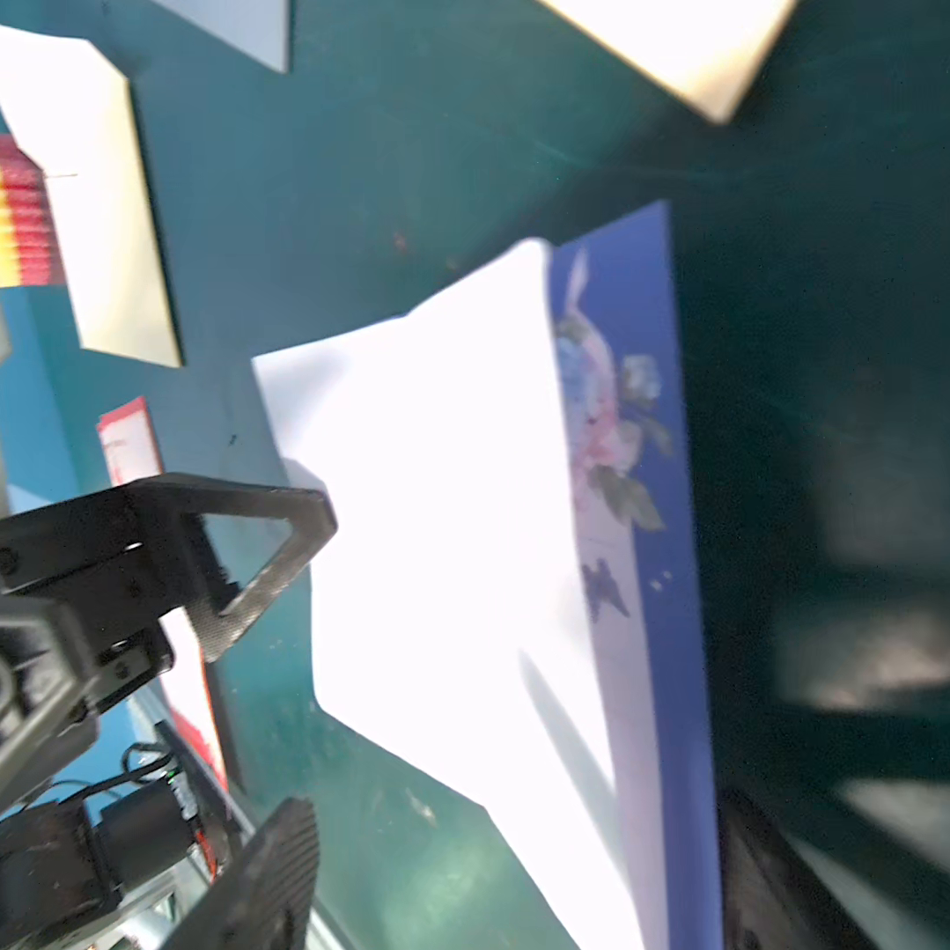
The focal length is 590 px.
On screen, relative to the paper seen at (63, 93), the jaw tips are lower.
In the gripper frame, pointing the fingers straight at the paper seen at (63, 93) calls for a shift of 21.6 centimetres left and 12.4 centimetres up.
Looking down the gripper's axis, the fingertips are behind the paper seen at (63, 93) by 28.3 centimetres.
